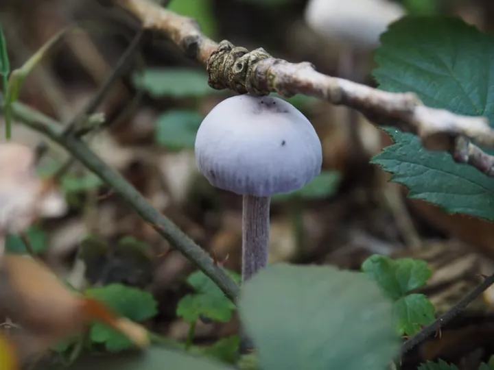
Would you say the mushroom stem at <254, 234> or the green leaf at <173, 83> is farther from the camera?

It's the green leaf.

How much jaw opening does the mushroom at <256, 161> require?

2.1 centimetres, roughly.

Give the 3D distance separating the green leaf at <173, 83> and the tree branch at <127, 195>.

My estimate is 11.4 centimetres.

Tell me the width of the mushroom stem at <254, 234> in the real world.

Just about 0.5 centimetres.

